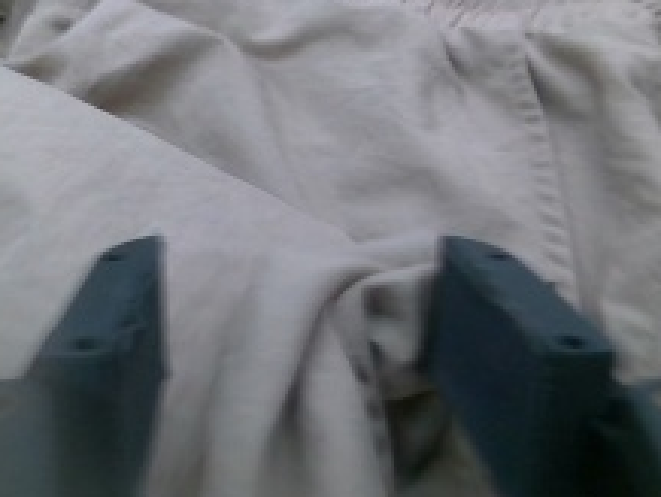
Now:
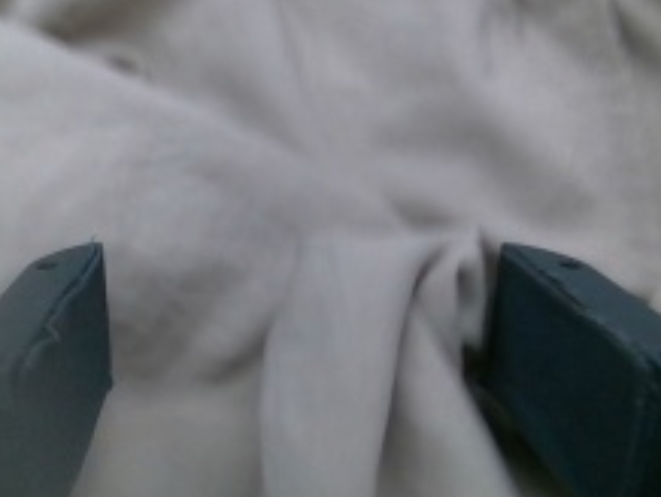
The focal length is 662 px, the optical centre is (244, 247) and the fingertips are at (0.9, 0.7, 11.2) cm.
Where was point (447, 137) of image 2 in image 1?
[396, 179]
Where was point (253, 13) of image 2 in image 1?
[239, 90]
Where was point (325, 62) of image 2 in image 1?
[299, 125]
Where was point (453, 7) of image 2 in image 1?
[401, 76]
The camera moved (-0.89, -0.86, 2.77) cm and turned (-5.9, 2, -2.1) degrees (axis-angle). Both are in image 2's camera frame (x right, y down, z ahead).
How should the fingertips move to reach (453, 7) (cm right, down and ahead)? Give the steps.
Match in image 1: (401, 76)
Lens distortion: small
With the camera's turn undone = (401, 76) rotated by (5.9, -2, 2.1) degrees = (389, 8)
Disparity in x = 389 - 453 = -64 px
Pixels from centre = 389 - 244 = 145 px
Depth = (focal length × move right - pixels from centre × move ahead) / disparity = (662 × (-0.89) - 145 × 2.77) / (-64) = (-589.18 - 401.65) / (-64) = -990.83 / (-64) = 15.5 cm
Right of the camera = (x - centre x) × depth / focal length = (453 - 244) × 15.5 / 662 = 4.9 cm
Down from the camera = (y - centre y) × depth / focal length = (7 - 247) × 15.5 / 662 = -5.6 cm
From the fingertips = (right, down, depth) - fingertips = (4.9, -5.6, 15.5) - (0.9, 0.7, 11.2) = (4.0, -6.3, 4.3) cm
Is that point where the fingertips would close? no
